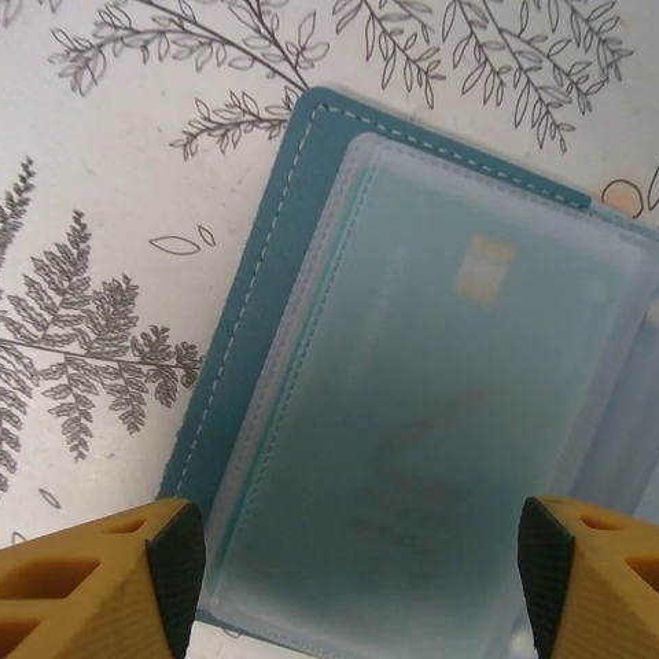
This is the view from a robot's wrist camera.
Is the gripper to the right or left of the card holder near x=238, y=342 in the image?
right
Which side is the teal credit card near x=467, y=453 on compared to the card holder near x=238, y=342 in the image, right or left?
right
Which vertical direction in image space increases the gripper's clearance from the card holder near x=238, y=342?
down
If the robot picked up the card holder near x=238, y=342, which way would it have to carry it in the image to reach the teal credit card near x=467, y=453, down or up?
down
